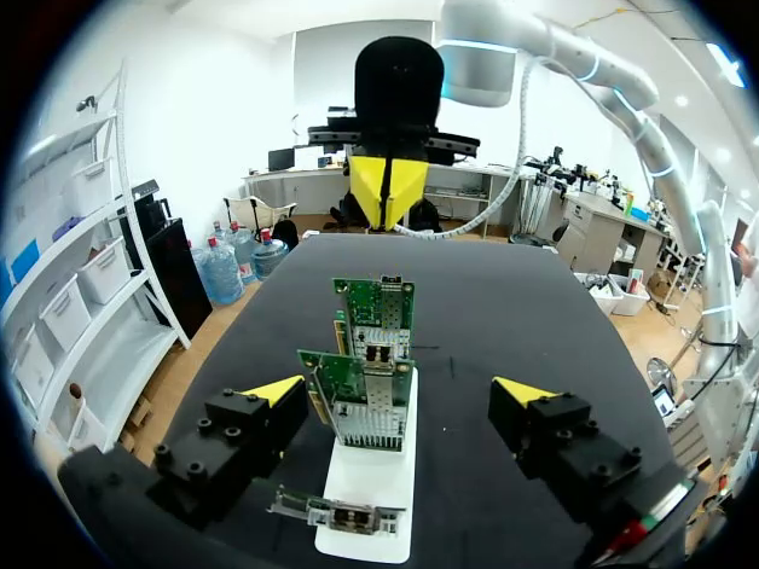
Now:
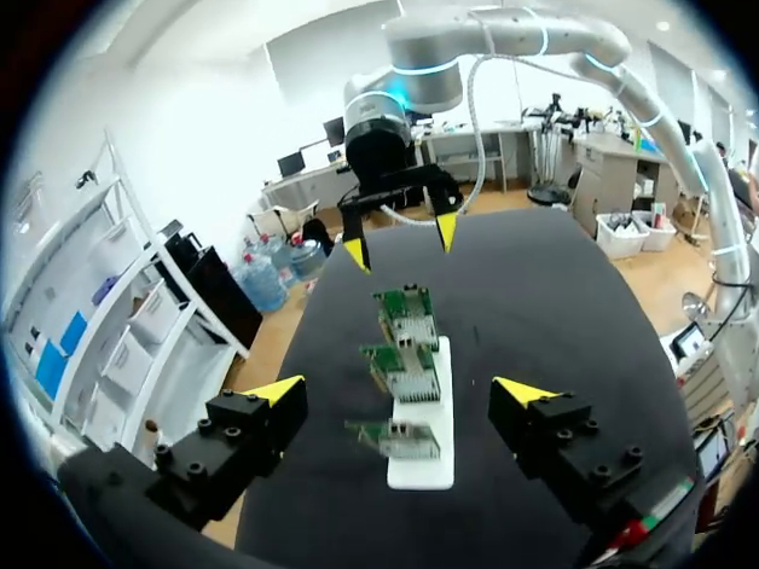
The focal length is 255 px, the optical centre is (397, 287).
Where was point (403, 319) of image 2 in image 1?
[368, 328]
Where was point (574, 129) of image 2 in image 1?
[568, 185]
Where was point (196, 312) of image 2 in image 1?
[146, 283]
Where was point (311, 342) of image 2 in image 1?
[245, 339]
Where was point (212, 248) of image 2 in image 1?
[180, 220]
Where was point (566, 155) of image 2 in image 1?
[553, 210]
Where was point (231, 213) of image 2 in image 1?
[209, 193]
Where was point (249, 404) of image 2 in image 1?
on the gripper
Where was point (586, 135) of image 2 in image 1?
[579, 193]
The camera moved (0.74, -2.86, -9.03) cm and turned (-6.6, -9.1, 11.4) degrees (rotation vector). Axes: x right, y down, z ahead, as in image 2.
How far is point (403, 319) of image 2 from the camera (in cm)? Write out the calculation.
In image 1: (368, 328)
Lens distortion: small
Corrected for the turn = (368, 328) rotated by (6.6, 9.1, -11.4) degrees = (414, 299)
Disparity in y = 299 - 319 = -20 px
Pixels from centre = 299 - 287 = 12 px
Depth = (focal length * move down - pixels from centre * move ahead) / disparity = (255 * (-2.86) - 12 * (-9.03)) / (-20) = (-729.3 - (-108.36)) / (-20) = -620.94 / (-20) = 31.0 cm
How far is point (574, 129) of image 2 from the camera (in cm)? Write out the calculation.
In image 1: (568, 185)
Lens distortion: too large to triangulate
Depth ~ 134.4 cm
